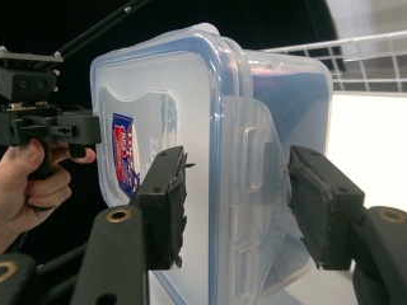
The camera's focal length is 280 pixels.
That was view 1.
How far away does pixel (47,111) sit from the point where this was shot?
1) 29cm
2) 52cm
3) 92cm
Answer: 1
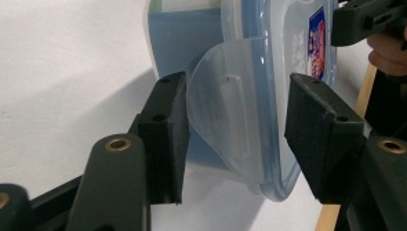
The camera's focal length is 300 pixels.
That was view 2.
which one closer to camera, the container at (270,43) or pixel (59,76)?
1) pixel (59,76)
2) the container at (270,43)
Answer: 2
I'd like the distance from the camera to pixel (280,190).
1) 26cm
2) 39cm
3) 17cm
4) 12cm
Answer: 4
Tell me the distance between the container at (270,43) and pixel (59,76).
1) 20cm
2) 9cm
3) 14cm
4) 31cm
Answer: 2
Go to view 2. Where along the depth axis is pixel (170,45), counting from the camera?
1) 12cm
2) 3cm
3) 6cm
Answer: 1
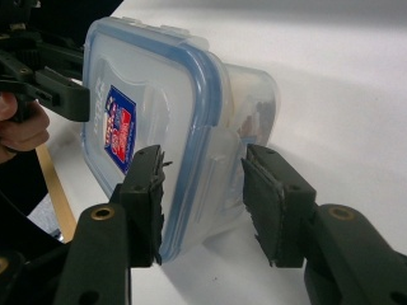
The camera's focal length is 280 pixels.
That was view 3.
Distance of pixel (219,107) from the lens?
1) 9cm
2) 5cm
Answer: 1
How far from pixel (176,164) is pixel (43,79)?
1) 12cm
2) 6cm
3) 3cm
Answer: 1
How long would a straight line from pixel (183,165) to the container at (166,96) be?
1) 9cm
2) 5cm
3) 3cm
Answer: 3
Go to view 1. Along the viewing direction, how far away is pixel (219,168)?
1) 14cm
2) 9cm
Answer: 2
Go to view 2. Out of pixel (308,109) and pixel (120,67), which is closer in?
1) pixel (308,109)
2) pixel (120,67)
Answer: 1
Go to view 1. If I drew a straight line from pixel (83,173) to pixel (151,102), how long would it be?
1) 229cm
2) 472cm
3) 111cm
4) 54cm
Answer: 3
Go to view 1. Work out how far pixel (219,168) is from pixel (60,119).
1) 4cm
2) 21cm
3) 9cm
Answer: 2
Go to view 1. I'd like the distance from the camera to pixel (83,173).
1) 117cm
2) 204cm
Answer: 1
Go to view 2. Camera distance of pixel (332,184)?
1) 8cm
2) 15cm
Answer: 1
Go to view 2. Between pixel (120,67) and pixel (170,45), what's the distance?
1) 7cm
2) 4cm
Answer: 2
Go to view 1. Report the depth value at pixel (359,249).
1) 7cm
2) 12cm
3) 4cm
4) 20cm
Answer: 1
